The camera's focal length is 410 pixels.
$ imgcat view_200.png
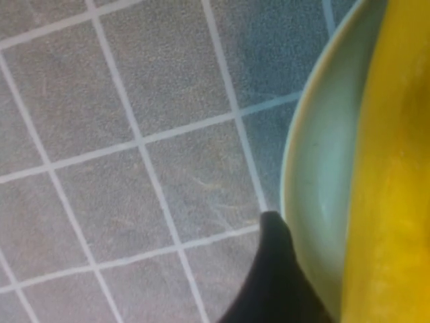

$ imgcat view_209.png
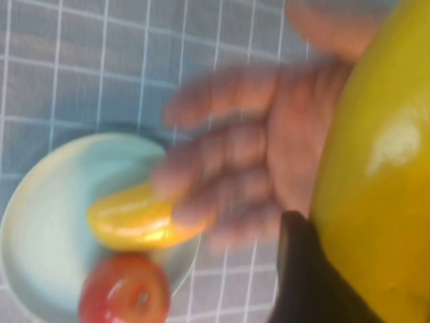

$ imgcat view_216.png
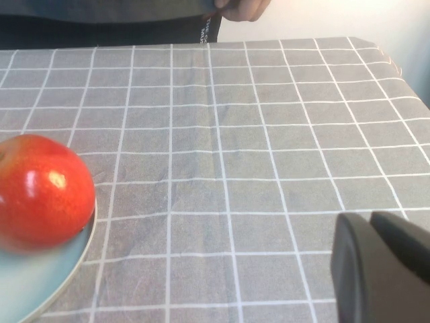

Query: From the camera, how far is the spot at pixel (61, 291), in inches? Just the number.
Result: 11.1
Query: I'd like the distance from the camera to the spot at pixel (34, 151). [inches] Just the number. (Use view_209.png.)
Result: 14.1
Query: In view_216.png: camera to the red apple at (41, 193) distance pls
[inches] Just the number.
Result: 10.3
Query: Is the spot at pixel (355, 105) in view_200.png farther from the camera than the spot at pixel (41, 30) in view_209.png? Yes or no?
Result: no
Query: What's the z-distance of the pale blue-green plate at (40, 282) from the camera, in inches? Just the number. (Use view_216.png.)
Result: 11.2
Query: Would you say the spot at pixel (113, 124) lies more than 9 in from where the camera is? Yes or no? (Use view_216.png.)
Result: yes
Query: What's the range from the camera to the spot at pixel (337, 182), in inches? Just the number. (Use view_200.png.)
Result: 6.0
